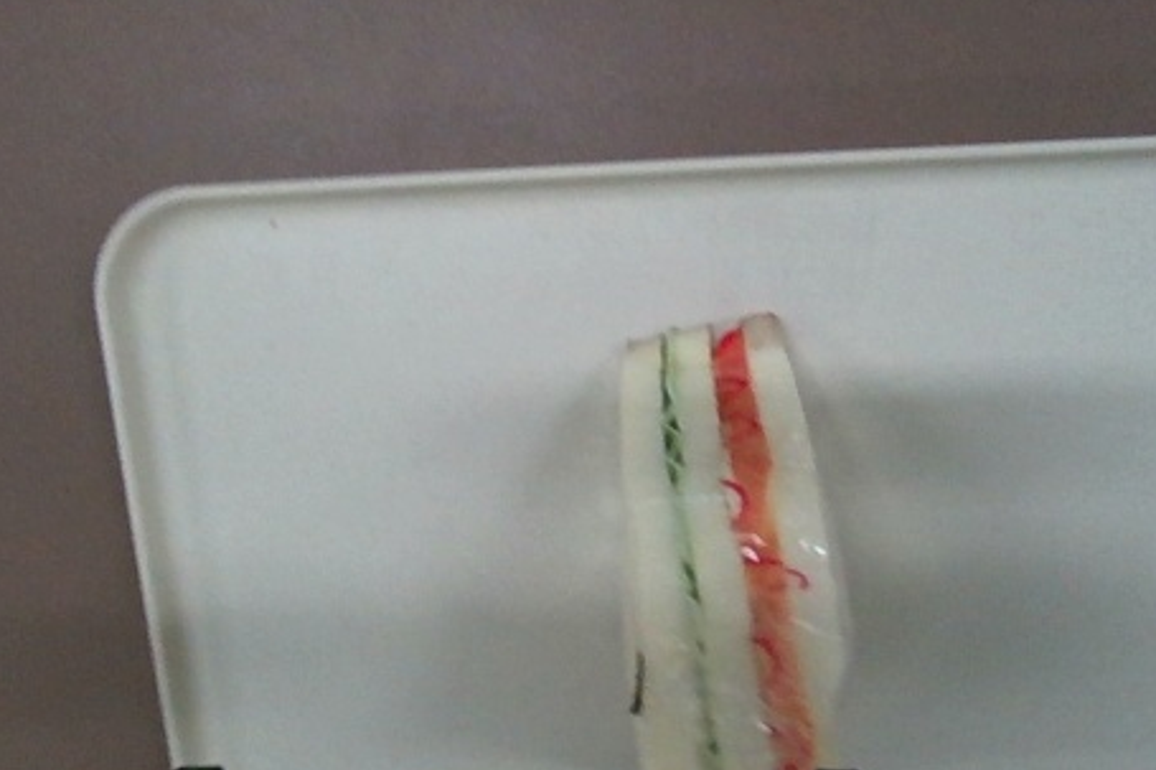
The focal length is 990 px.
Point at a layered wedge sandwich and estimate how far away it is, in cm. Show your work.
Pixel: (730, 595)
Edges: (626, 594), (840, 585)
Span in the image = √((840 − 626)² + (594 − 585)²) = 214 px
Actual span ≈ 5.7 cm
Depth = focal length × actual span / span in the image = 990 × 5.7 / 214 = 26.4 cm
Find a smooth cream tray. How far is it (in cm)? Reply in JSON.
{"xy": [367, 402], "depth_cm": 30.8}
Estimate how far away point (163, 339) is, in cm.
30.6
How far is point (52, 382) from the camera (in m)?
0.31
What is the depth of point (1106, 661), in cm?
31.3
